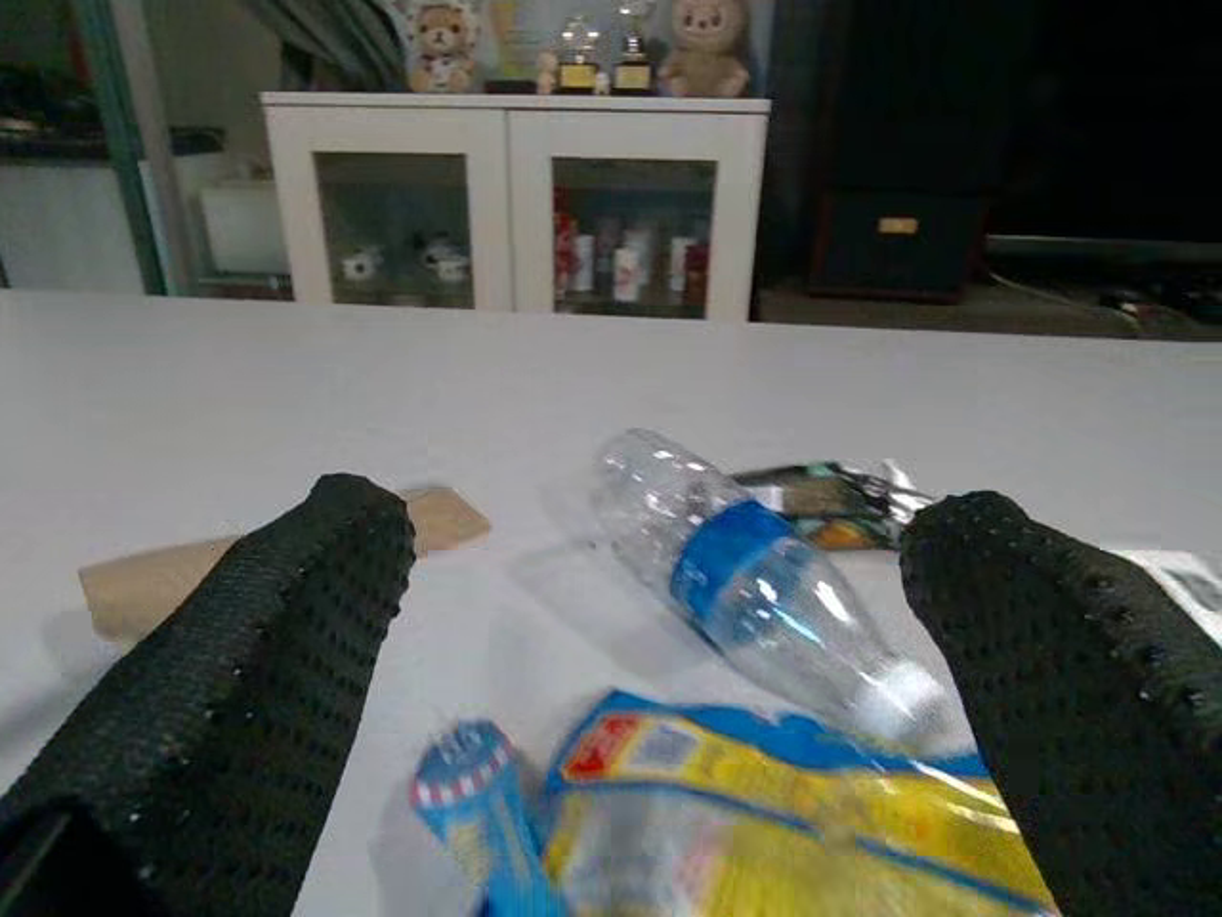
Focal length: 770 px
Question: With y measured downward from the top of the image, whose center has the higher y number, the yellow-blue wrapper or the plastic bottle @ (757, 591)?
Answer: The yellow-blue wrapper.

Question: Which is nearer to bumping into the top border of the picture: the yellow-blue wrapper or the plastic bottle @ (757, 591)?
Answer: The plastic bottle.

